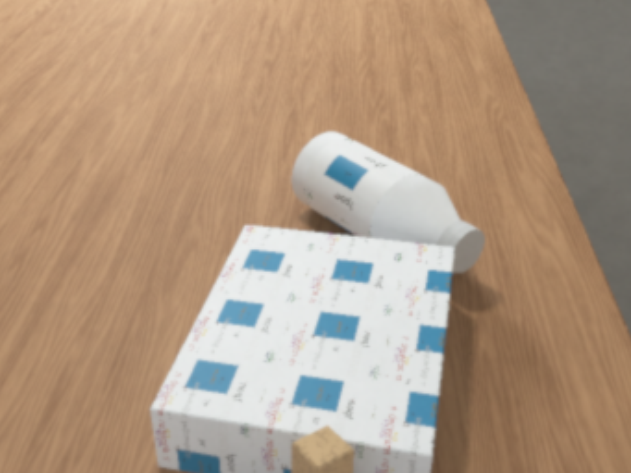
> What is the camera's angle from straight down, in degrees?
58°
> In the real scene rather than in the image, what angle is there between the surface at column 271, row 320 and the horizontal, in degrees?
0°
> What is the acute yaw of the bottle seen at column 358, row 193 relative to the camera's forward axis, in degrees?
39°
